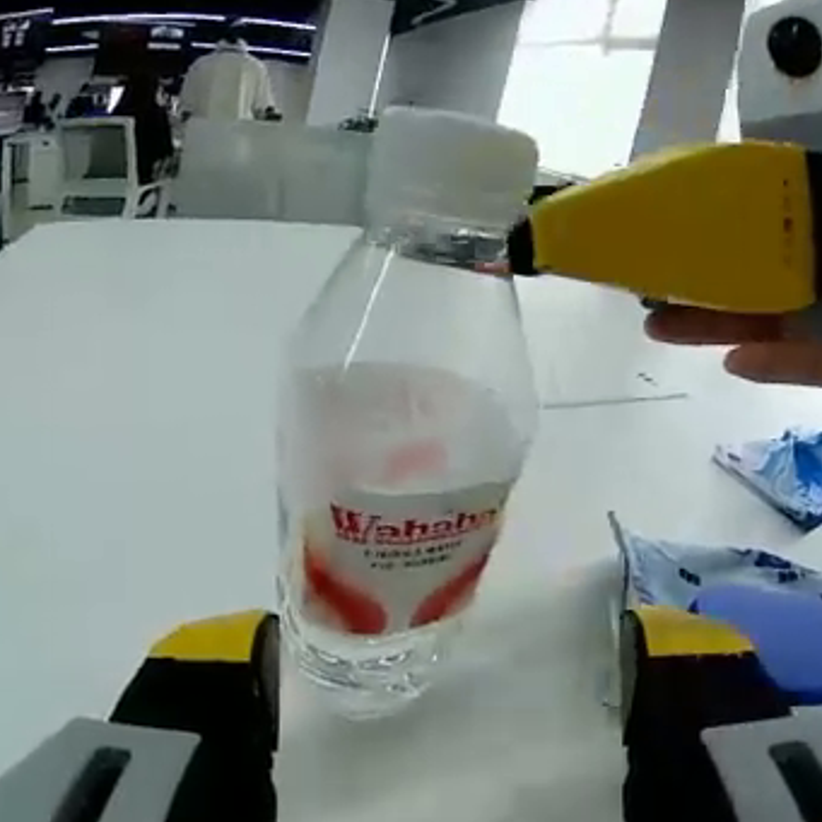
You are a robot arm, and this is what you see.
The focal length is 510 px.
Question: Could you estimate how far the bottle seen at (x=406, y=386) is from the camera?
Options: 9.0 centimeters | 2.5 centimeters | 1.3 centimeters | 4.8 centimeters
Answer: 9.0 centimeters

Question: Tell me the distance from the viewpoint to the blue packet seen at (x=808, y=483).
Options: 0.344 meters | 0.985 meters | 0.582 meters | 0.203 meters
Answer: 0.344 meters

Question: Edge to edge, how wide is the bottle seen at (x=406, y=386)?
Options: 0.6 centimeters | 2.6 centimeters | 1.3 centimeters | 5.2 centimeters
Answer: 5.2 centimeters

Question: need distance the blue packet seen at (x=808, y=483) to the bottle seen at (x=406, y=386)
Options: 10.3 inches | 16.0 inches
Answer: 16.0 inches

